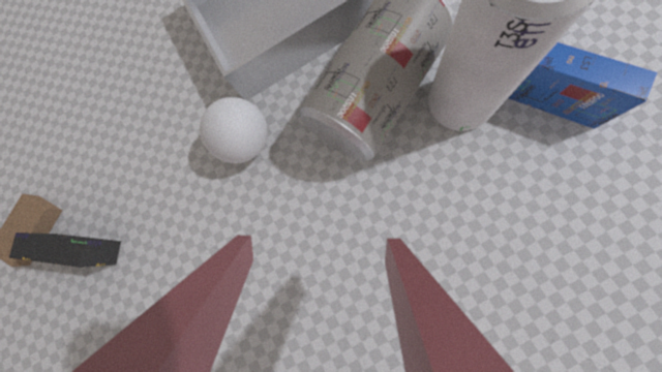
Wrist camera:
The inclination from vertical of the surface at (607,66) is 90°.
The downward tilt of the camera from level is 76°.
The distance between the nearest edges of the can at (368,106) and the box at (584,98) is 6 cm.
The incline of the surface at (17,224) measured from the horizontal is 0°.
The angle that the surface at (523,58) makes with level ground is 90°.
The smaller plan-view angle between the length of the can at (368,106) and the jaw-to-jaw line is 58°.
